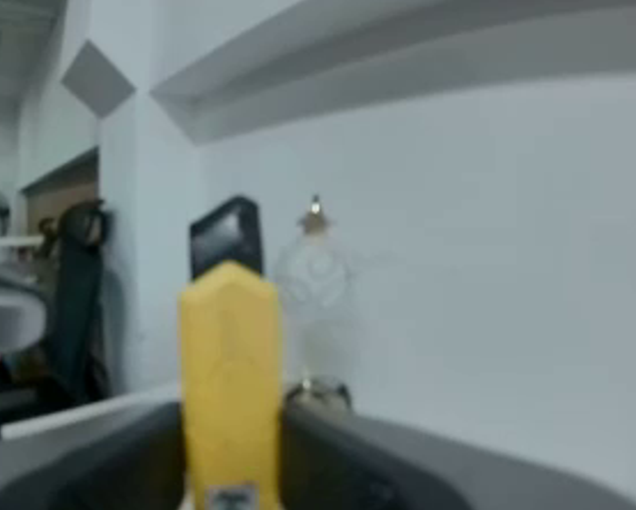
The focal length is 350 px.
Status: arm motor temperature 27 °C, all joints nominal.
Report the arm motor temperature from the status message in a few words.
27 °C

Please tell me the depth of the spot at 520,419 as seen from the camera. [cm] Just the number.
51.8

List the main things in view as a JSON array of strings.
["yellow object with a pointed top", "black object", "clear object with a gold top", "white wall", "grey surface", "dark chair-like object"]

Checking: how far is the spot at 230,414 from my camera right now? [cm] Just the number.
10.3

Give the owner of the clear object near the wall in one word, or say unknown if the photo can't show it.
Unknown

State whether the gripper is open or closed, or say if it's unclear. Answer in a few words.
Unclear from this view

